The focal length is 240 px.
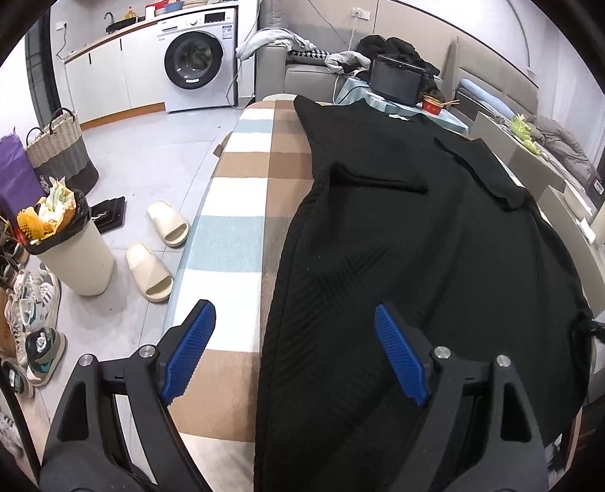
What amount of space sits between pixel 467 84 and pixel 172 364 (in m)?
3.679

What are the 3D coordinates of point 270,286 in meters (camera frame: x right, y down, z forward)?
(-0.027, 0.034, 0.199)

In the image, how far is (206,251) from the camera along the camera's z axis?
0.697 feet

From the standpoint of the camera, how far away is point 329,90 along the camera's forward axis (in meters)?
1.411

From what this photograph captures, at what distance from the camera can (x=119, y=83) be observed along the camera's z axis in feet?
4.026

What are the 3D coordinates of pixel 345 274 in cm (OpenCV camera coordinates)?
(3.5, 2.3, 19.7)

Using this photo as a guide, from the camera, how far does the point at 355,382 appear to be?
14.1 centimetres

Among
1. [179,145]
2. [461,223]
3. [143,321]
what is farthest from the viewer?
[179,145]

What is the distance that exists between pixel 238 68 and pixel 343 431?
6.626 ft

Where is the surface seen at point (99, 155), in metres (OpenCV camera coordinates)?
(-1.518, -0.676, 1.198)

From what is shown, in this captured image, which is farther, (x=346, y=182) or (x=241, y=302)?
(x=346, y=182)

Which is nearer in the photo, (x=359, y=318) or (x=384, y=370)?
(x=384, y=370)

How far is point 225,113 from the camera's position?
161.5 cm

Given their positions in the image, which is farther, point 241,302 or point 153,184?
point 153,184

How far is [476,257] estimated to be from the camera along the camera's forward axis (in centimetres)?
21.6

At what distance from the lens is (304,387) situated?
0.136m

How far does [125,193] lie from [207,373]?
48.80 inches

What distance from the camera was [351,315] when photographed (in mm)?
173

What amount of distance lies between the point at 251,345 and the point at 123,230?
1.009 metres

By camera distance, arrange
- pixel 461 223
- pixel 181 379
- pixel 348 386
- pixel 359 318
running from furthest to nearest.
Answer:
pixel 461 223
pixel 359 318
pixel 348 386
pixel 181 379

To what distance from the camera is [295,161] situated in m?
0.322

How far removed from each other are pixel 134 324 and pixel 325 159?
745mm

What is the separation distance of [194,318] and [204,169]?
1222 millimetres
